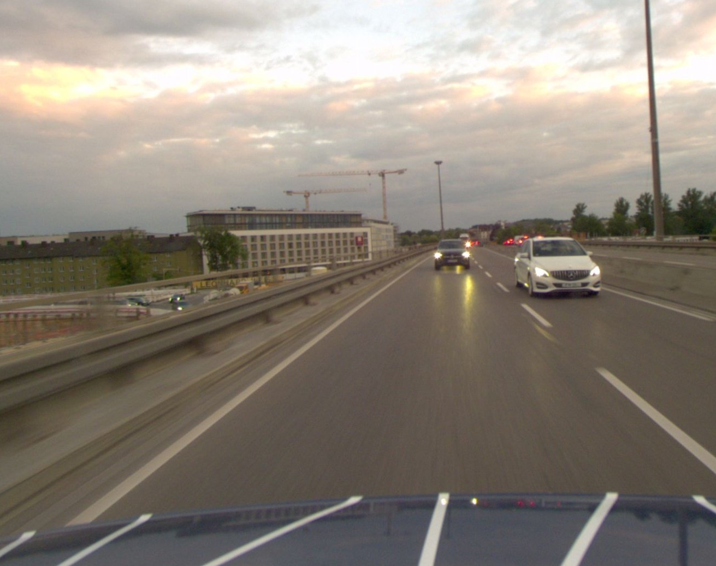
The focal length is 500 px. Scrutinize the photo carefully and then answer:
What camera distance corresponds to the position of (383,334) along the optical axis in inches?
359

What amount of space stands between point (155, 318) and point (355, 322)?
76.1 m

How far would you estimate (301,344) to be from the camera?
28.4ft

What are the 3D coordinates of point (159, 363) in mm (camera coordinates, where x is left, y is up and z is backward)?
(1985, -808, -5725)

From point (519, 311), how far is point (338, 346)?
445 cm

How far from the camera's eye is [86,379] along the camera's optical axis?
4.77 metres

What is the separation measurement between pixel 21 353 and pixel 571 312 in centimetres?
6800

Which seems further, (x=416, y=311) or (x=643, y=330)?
(x=416, y=311)

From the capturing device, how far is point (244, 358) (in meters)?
7.06

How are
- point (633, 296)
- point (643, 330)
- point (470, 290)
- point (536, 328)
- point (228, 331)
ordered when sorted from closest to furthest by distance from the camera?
point (228, 331) → point (643, 330) → point (536, 328) → point (633, 296) → point (470, 290)

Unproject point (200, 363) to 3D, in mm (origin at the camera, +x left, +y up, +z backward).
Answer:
(1887, -975, -6783)

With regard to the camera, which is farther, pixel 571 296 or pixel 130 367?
pixel 571 296

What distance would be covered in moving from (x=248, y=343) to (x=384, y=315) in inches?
153

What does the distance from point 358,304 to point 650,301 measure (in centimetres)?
746

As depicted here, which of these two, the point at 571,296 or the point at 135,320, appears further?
the point at 135,320

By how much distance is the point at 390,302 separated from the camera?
13457 mm

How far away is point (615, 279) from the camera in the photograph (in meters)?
15.3

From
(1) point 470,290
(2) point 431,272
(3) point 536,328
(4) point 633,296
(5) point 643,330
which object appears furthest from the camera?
(2) point 431,272

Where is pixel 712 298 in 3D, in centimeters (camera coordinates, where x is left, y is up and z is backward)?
(-765, -37, -959)

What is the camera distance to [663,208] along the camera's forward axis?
43.7m

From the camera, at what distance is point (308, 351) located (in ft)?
26.5

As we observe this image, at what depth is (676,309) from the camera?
31.8 feet

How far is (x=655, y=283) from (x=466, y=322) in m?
6.65
